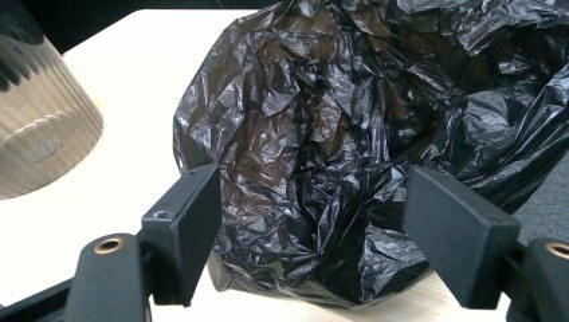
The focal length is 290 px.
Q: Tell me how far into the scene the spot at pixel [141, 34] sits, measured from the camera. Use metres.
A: I'd say 0.602 metres.
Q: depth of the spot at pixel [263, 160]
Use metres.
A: The camera is 0.215 metres from the spot at pixel [263, 160].
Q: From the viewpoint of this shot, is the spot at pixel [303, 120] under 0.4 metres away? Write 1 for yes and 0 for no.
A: 1
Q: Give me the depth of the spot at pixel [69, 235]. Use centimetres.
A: 28.3 centimetres.
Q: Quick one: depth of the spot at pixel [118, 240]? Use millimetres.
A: Around 67 millimetres.
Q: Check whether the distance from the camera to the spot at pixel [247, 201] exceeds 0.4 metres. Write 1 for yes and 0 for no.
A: 0
